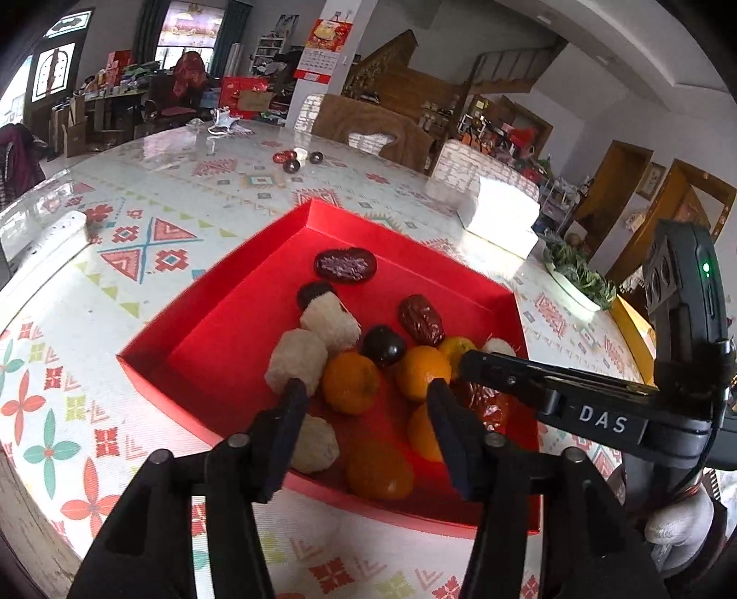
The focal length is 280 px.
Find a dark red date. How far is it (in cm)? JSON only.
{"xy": [354, 265], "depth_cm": 22.6}
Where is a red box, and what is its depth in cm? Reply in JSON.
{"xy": [198, 361], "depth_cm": 14.5}
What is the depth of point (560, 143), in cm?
328.2
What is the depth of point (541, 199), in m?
3.271
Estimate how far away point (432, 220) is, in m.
0.434
